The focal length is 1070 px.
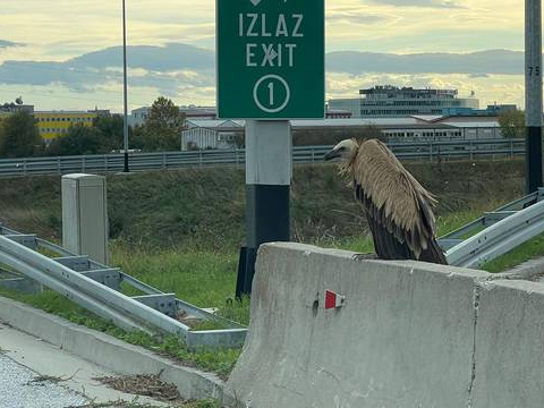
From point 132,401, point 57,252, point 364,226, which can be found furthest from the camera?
point 364,226

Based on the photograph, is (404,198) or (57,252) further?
(57,252)

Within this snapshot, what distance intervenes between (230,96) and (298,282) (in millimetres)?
4153

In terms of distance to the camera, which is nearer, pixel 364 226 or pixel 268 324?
pixel 268 324

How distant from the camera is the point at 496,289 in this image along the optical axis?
4698mm

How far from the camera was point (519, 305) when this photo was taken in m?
4.50

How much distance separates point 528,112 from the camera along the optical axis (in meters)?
15.5

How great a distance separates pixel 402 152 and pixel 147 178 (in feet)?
47.1

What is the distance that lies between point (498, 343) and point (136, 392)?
3.94m

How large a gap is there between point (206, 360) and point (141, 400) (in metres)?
0.62

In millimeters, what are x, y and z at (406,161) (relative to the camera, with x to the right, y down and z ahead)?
(7176, -2272, 56774)

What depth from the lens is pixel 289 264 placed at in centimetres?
683

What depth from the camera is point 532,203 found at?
14.5 meters

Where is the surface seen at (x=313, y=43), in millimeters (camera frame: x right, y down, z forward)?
(414, -1605, 10656)

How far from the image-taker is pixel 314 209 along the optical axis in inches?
1897

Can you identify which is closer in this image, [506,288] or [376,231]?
[506,288]

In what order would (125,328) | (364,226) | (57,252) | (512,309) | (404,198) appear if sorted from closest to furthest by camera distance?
(512,309)
(404,198)
(125,328)
(57,252)
(364,226)

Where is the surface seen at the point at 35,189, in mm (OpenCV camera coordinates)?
(-12035, -722, 54710)

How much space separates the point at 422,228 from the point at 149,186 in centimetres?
4741

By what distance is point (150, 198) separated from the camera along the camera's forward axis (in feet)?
170

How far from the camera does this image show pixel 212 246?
23.7 metres

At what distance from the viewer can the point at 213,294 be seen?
1189cm

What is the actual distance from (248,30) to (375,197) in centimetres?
433
